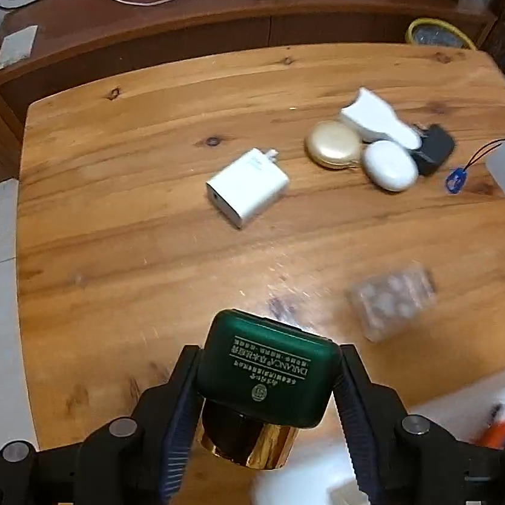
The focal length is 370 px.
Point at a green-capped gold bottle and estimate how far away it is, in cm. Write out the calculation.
Pixel: (266, 376)
Edge pixels: (197, 372), (323, 414)
Span in the image = sqrt((323 - 197)^2 + (414 - 372)^2) = 133 px
Real span ≈ 3.6 cm
Distance = focal length * real span / span in the image = 370 * 3.6 / 133 = 10.0 cm
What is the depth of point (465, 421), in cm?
27.5
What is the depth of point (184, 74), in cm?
37.6
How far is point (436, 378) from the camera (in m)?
0.29
